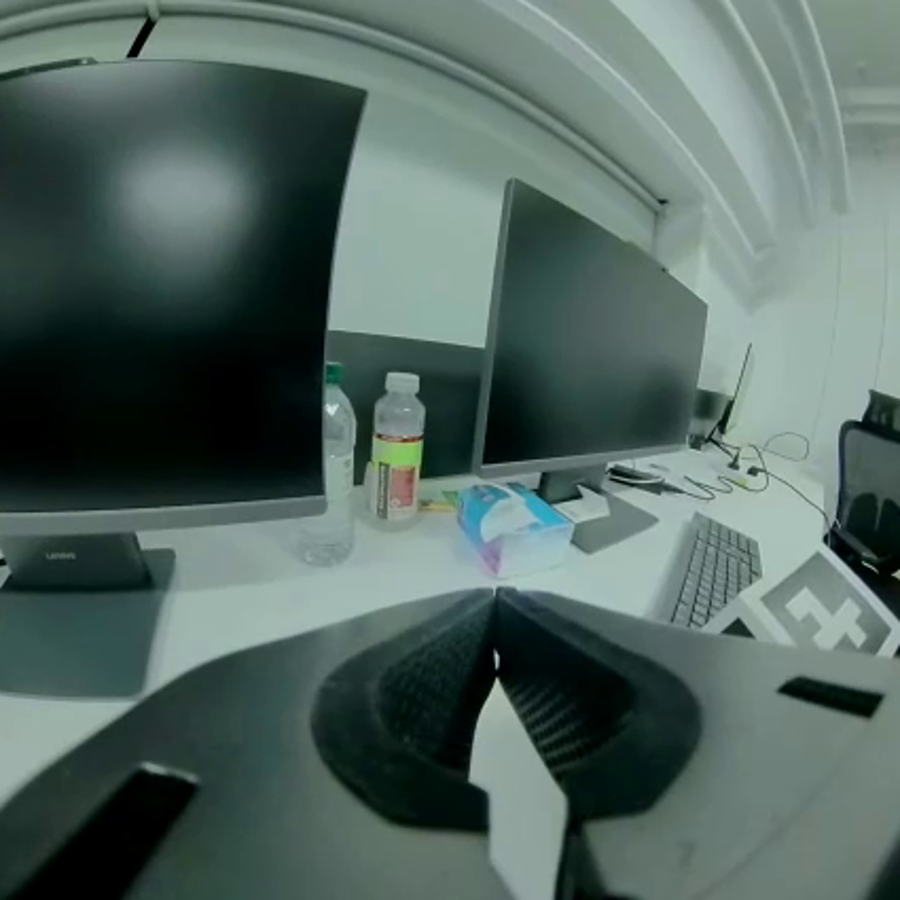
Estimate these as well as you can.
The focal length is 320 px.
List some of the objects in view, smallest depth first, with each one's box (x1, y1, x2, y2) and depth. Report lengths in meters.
- clear plastic bottle: [299, 362, 356, 565]; 0.313 m
- blue tissue box: [457, 485, 574, 578]; 0.344 m
- clear plastic bottle: [364, 373, 426, 529]; 0.380 m
- black keyboard: [663, 515, 762, 629]; 0.382 m
- black computer monitor: [474, 180, 707, 551]; 0.396 m

